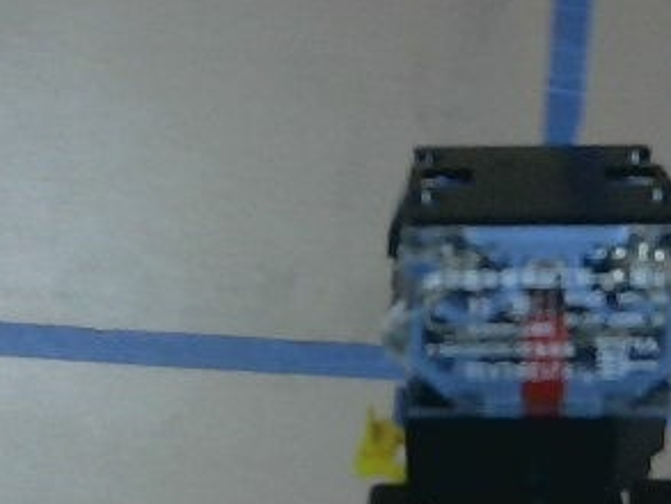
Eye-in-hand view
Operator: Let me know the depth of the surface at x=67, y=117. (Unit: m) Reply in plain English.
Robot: That's 0.261 metres.
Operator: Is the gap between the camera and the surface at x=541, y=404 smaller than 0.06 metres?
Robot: No.
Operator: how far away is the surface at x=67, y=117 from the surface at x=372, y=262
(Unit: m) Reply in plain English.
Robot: Roughly 0.081 metres.
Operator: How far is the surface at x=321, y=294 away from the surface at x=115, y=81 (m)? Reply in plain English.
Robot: Around 0.071 metres.
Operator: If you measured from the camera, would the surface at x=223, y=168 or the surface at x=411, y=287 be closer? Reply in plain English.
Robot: The closer one is the surface at x=411, y=287.
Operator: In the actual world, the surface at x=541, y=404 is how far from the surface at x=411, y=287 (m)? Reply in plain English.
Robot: Close to 0.021 metres.
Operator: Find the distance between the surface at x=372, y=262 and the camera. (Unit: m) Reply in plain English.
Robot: It's 0.262 metres away.
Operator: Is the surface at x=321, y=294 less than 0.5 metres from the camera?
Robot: Yes.
